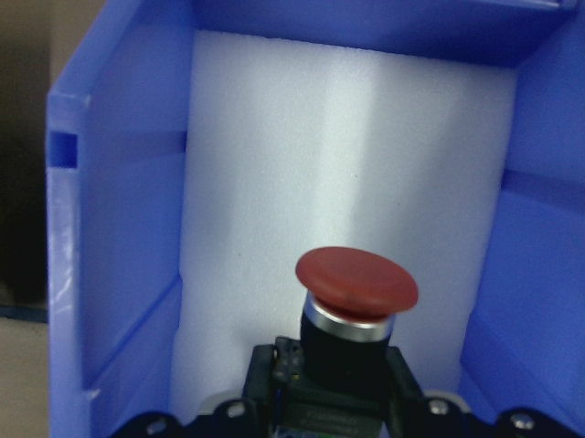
[request] What is the depth value of the point at 58,278?
[reply] About 5.2 inches.
[request] how far away is the point at 398,205 from the camera in this shot
[reply] About 9.4 inches.
[request] Give me the range from the camera to the point at 355,226.
[reply] About 9.5 inches.
[request] Work out how far the point at 355,226 is from the point at 98,370.
[reply] About 5.7 inches.
[request] Can you tell if the point at 103,255 is more than 4 inches away from the camera? Write 1 for yes and 0 for no.
[reply] 1
[request] Would you say the point at 98,370 sits under 3 inches away from the camera? Write 1 for yes and 0 for no.
[reply] 0
